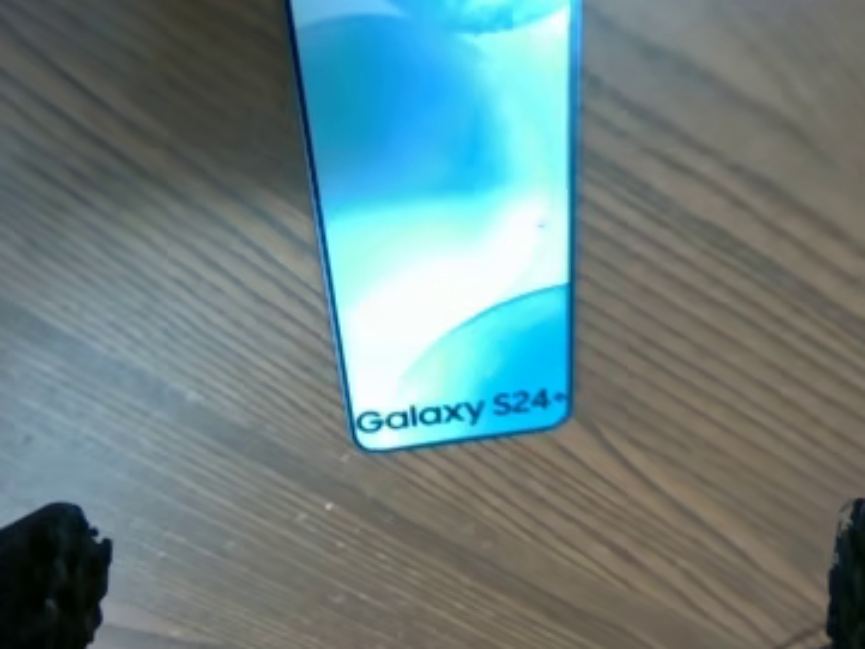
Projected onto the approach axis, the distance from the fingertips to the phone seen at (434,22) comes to 138 millimetres.
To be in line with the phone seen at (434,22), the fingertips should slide 10 millimetres to the left.
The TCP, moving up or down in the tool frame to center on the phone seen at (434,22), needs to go 42 millimetres up.
